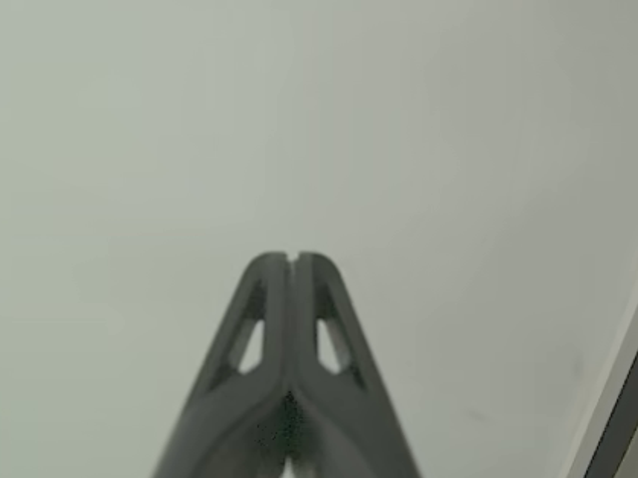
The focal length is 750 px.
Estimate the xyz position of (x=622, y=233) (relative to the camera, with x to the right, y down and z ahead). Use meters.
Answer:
(0.295, -0.006, 0.736)

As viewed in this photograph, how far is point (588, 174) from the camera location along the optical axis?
699 millimetres

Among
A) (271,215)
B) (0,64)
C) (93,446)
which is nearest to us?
(0,64)

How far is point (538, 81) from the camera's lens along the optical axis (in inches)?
25.39

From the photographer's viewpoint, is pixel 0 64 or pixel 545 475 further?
pixel 545 475

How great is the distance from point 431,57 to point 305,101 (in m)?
0.112

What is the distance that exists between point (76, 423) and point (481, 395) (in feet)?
1.456

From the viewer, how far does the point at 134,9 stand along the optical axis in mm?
584

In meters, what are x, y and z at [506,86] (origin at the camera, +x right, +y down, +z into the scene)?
(0.160, -0.132, 0.645)

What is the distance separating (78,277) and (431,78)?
1.234 feet

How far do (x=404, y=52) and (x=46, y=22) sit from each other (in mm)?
289

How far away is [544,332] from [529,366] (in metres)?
0.046

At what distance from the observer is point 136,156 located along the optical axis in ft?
2.131

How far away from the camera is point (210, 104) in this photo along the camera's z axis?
0.631 metres

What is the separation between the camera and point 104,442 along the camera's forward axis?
0.824m

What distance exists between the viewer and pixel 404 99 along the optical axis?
64.3 cm

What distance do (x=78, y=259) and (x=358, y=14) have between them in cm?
34.1

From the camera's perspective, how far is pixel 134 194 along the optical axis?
66.9cm

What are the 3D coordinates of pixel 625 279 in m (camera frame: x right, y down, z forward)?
(0.311, 0.041, 0.767)

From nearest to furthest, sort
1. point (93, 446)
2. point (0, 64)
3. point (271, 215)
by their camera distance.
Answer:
point (0, 64) < point (271, 215) < point (93, 446)

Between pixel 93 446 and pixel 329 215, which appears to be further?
pixel 93 446

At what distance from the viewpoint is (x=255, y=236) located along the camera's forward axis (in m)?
0.701

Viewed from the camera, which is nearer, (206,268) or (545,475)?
(206,268)
